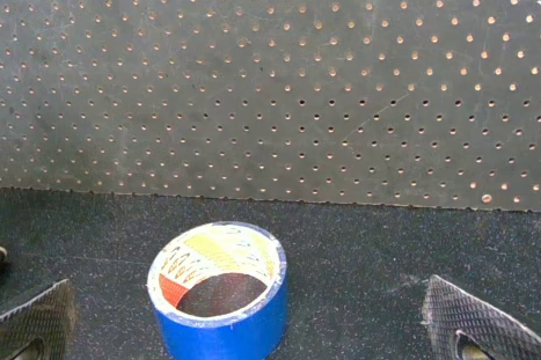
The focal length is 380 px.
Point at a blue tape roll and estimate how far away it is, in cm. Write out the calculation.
Location: (226, 342)
Endpoints: (150, 296), (286, 296)
Size in the image = 286 - 150 = 136 px
True size ≈ 8.5 cm
Depth = focal length * true size / size in the image = 380 * 8.5 / 136 = 23.8 cm
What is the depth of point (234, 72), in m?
0.336
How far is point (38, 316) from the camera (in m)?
0.081
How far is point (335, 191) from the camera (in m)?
0.370
